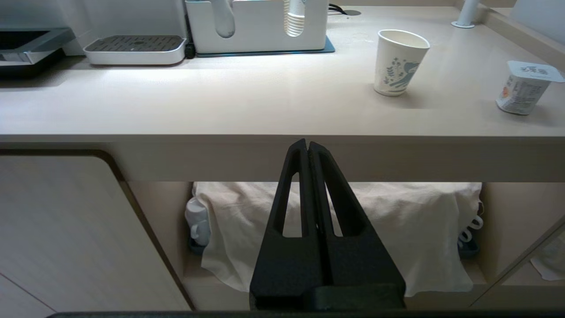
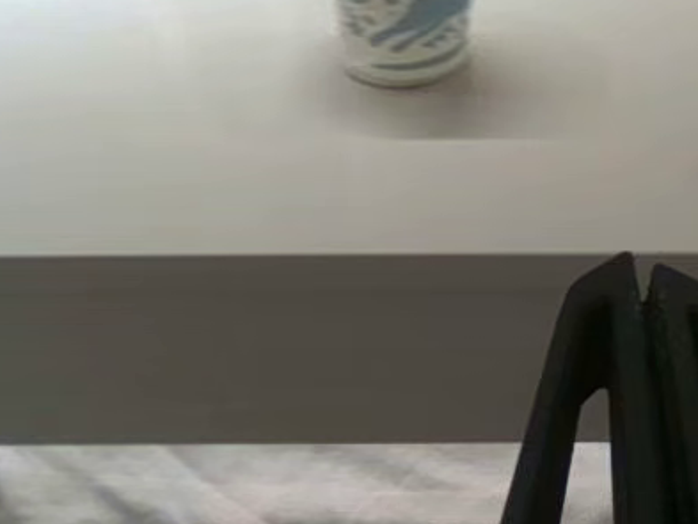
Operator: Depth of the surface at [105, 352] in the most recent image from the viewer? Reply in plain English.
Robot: I'd estimate 436 millimeters.
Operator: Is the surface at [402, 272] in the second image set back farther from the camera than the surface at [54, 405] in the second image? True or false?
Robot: false
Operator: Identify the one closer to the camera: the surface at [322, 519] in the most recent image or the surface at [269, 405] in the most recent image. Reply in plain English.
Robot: the surface at [269, 405] in the most recent image
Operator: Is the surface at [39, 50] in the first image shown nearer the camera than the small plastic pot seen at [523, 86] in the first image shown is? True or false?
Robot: false
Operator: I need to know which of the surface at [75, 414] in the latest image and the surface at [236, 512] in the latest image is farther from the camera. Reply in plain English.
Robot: Farther: the surface at [236, 512] in the latest image
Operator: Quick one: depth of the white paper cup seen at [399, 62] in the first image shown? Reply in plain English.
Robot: Estimated at 438 millimeters.
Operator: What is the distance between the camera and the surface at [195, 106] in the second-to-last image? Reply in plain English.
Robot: Looks like 459 millimeters.
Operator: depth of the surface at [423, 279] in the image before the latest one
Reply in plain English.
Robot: 735 millimeters.
